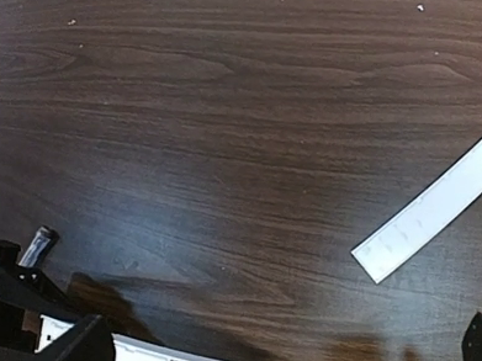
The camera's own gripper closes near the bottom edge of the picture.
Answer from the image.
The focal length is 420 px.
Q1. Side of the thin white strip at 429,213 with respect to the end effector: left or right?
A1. right

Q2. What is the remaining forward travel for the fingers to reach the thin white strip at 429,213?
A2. approximately 16.6 cm

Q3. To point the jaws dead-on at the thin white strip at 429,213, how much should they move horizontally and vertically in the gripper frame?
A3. right by 10.0 cm, down by 8.3 cm

